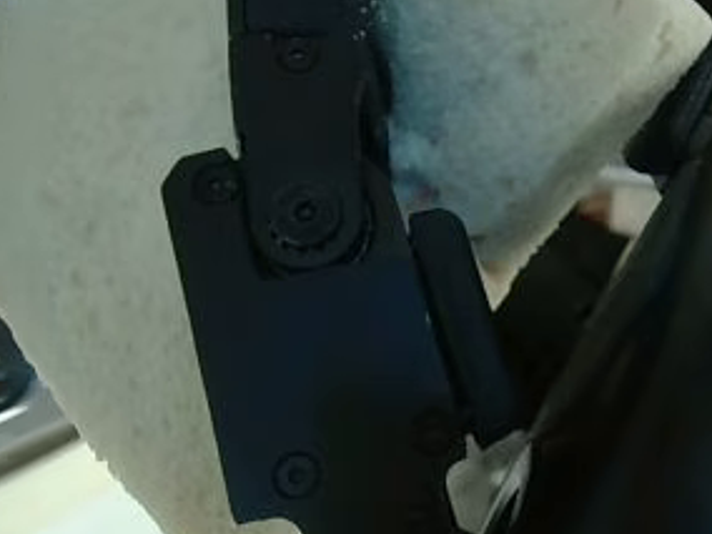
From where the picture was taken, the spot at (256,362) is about 3 inches away.
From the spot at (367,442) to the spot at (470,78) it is 2 inches.
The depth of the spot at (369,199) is 3 inches.
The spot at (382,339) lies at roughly 3 inches from the camera.
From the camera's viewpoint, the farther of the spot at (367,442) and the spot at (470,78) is the spot at (470,78).
